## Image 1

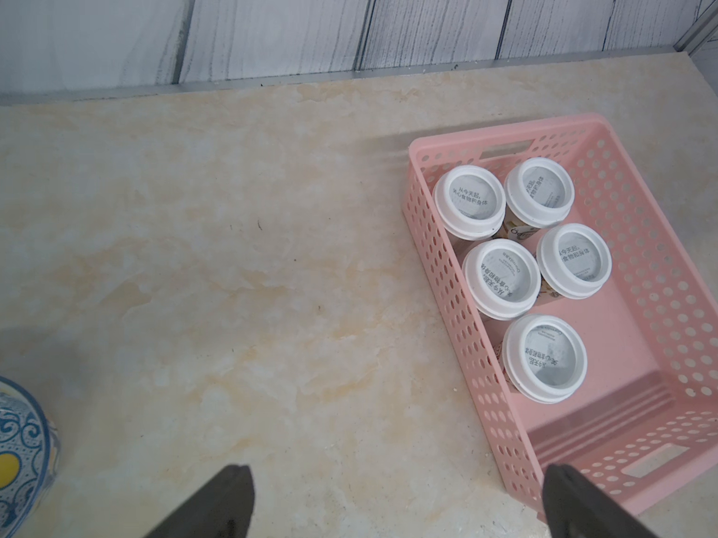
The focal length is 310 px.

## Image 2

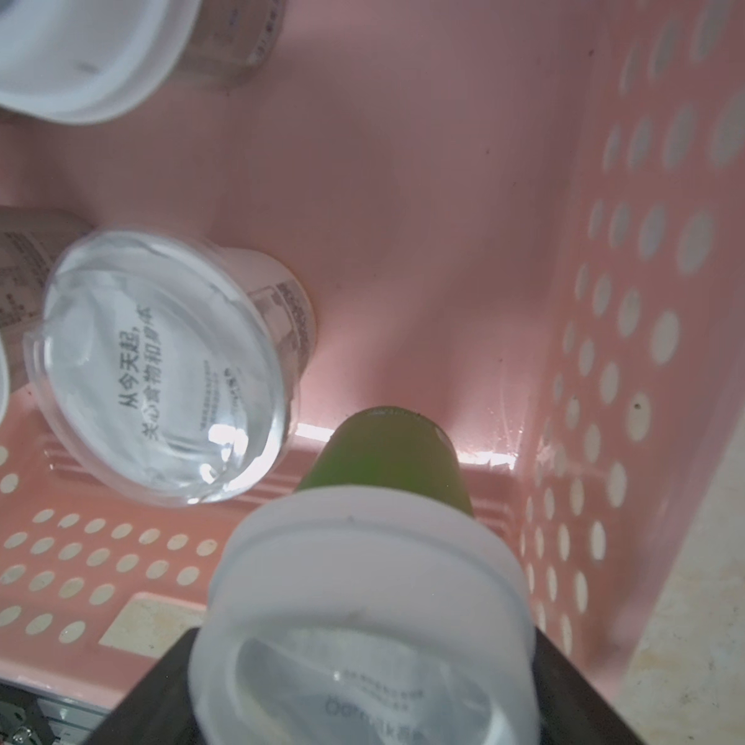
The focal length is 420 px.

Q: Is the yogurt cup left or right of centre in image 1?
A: Right.
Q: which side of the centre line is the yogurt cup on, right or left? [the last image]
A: Left.
